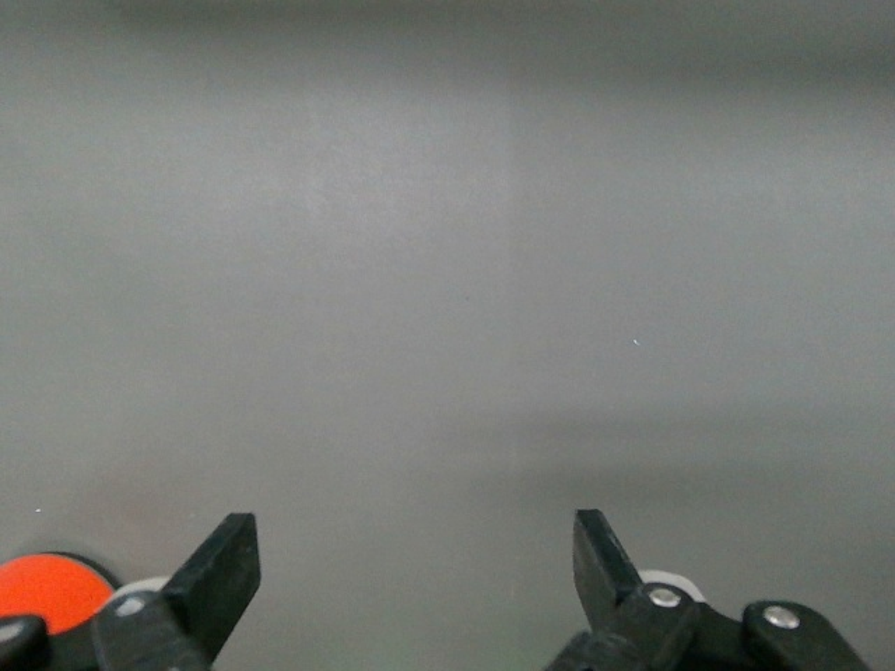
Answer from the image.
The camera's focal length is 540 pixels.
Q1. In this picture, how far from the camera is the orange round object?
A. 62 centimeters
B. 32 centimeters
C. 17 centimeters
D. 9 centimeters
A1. A

